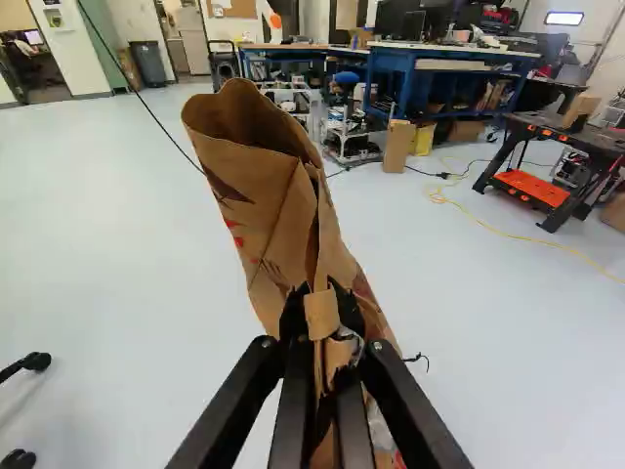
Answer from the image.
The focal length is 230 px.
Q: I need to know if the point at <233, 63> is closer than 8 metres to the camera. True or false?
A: True.
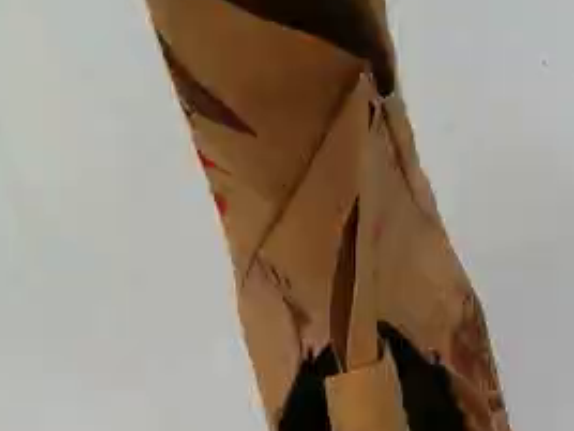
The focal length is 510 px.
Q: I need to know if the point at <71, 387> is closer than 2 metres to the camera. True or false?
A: True.
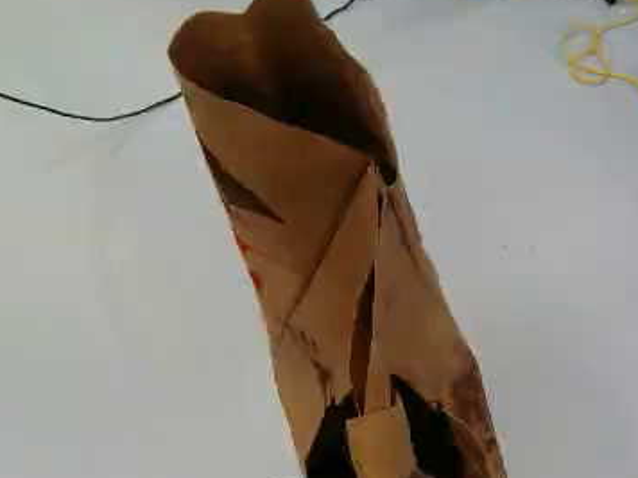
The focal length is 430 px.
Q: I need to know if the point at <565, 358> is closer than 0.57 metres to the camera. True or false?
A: False.
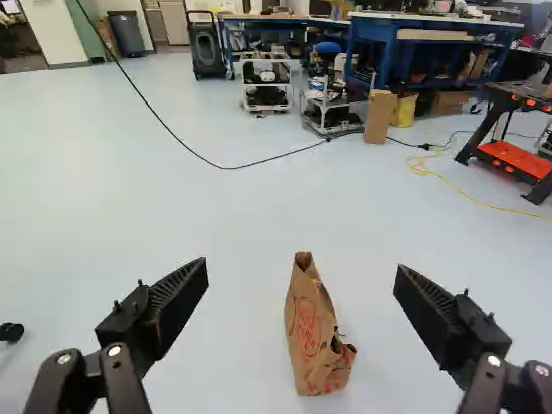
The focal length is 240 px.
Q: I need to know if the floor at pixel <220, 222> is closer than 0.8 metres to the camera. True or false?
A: False.
